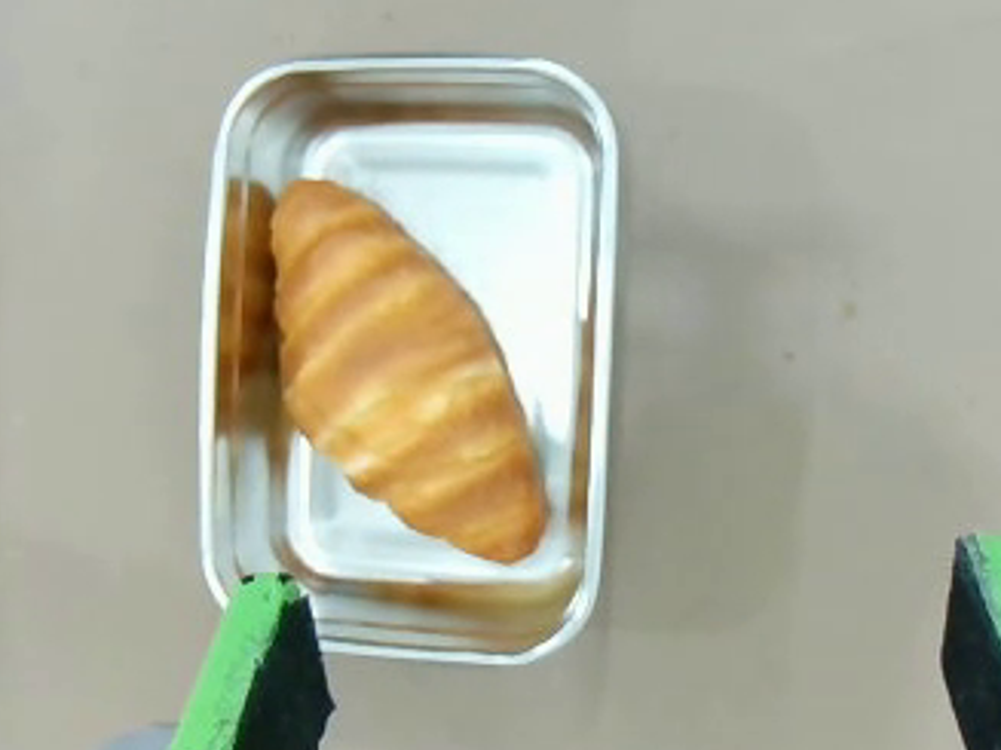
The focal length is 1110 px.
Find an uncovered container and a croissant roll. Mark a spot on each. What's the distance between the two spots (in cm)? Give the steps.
Uncovered container: at (485, 151), depth ≈ 38.5 cm
Croissant roll: at (390, 362), depth ≈ 34.8 cm
Offset in the image plane ≈ 7.7 cm
Depth offset = 38.5 - 34.8 = 3.7 cm
Straight-line distance = √(offset in the image plane² + depth offset²) = √(7.7² + 3.7²) = 8.5 cm
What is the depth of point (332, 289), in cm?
35.4
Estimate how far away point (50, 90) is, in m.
0.395
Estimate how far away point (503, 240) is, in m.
0.385
